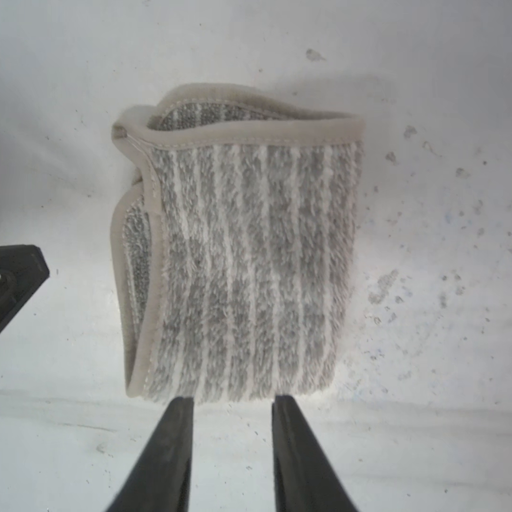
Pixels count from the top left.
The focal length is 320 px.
<question>Is the square dishcloth still farther away than 10 cm along the line the tool tip is pointing?</question>
<answer>no</answer>
